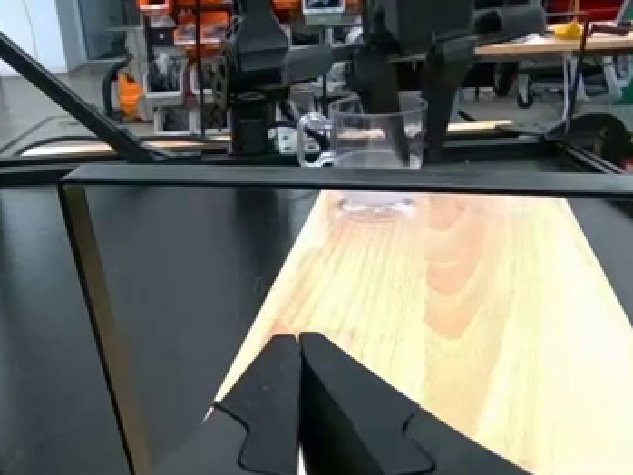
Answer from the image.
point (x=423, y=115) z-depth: 44.5 cm
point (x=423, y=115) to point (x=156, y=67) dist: 187.7 cm
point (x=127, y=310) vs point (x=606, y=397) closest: point (x=606, y=397)
